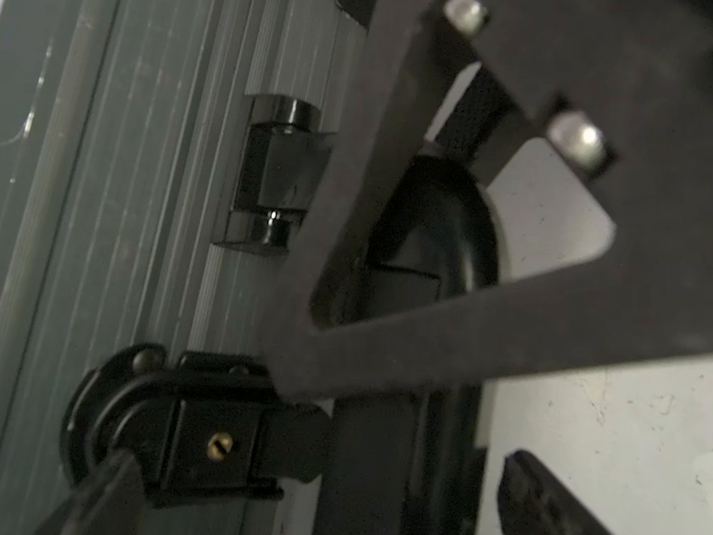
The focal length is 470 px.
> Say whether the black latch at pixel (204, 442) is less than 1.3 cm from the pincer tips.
No
